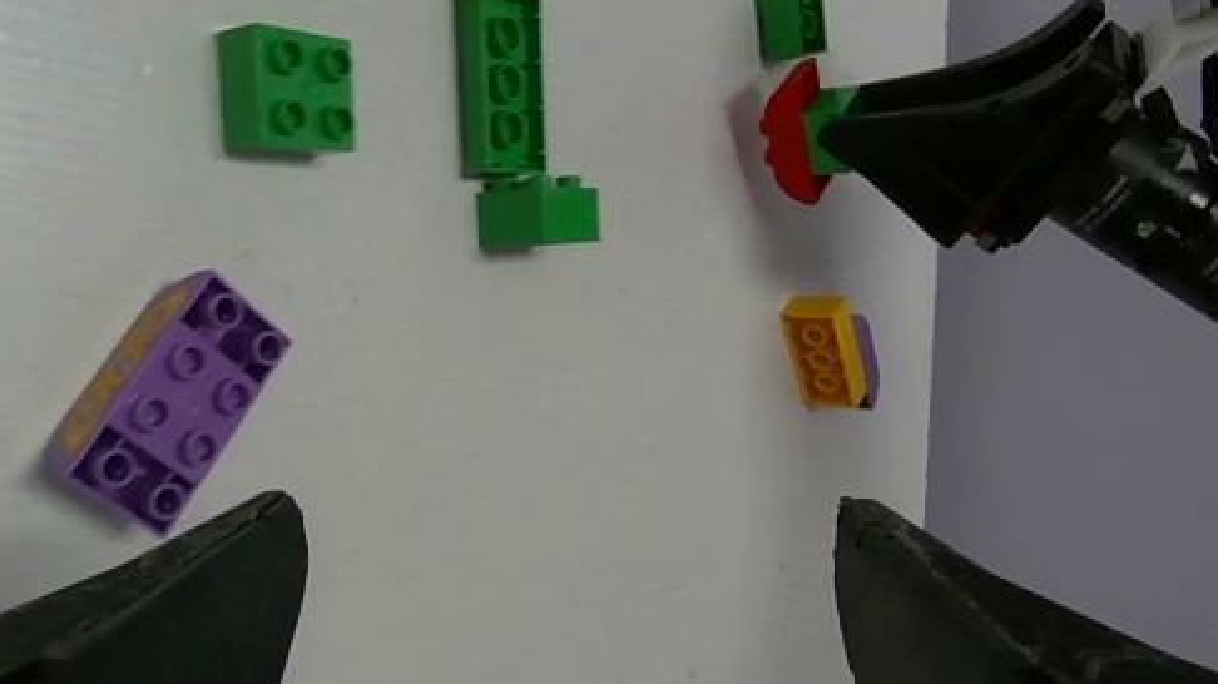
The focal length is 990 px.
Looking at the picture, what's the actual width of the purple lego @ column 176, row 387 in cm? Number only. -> 3.5
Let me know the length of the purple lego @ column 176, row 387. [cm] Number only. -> 6.1
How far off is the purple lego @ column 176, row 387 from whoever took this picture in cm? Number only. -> 24.8
